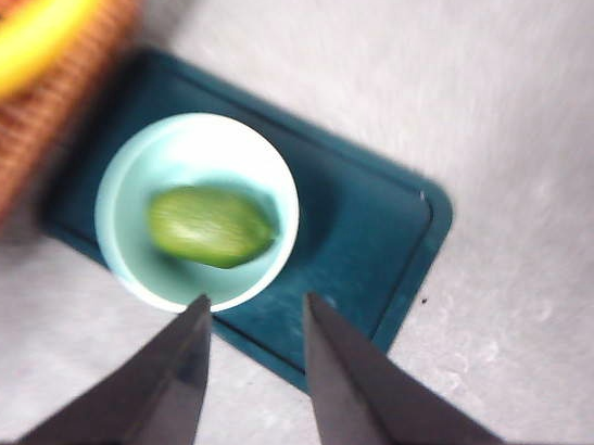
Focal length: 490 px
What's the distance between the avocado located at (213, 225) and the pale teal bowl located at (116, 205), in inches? approximately 2.5 in
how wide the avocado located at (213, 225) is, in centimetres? approximately 4.7 cm
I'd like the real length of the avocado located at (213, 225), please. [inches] approximately 3.2 in
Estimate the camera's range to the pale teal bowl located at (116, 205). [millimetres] approximately 305 mm
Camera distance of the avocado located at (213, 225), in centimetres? approximately 29.2 cm
